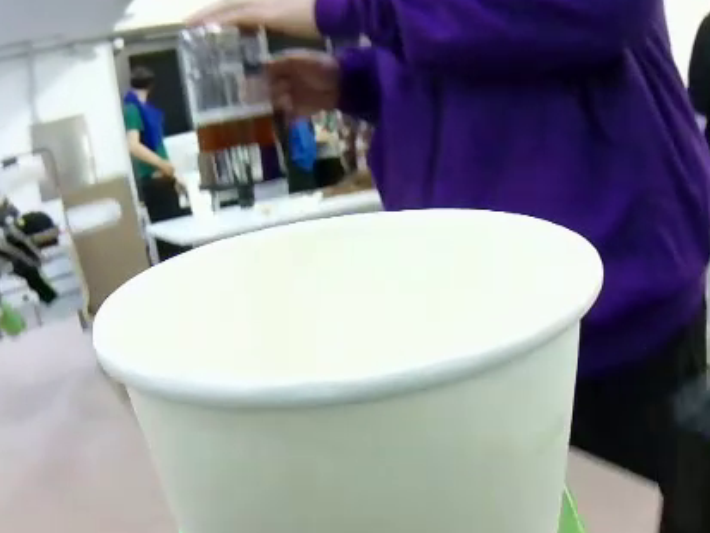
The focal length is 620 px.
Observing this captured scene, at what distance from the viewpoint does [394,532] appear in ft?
0.230

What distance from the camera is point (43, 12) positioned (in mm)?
4592

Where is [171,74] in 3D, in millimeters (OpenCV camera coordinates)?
(-1893, -2031, 6155)

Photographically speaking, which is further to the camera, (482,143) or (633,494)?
(482,143)

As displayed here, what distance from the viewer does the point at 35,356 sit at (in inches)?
32.15

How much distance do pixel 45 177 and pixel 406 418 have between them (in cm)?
652.5

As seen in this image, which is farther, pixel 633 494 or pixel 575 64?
pixel 575 64

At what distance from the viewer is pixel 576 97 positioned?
1.545 feet

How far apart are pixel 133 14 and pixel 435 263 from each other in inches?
261.10

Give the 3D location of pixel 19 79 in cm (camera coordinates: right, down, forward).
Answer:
(-331.9, -195.1, 548.0)

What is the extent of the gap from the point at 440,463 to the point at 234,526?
0.028 meters

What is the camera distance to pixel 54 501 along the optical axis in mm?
425

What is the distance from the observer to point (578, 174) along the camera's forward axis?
0.478 m

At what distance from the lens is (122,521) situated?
1.275ft

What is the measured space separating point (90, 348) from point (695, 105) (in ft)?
7.293

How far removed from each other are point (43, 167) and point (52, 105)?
0.636 metres

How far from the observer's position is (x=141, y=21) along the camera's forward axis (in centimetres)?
583.9

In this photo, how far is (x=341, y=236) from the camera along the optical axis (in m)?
0.140

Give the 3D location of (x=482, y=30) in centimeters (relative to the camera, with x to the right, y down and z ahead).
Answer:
(9.3, -17.6, 43.5)

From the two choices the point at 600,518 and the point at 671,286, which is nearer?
the point at 600,518

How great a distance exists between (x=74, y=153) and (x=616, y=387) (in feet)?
20.554

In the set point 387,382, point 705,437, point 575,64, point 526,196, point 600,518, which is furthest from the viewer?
point 526,196

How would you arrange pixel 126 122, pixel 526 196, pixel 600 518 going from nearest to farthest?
pixel 600 518 → pixel 526 196 → pixel 126 122
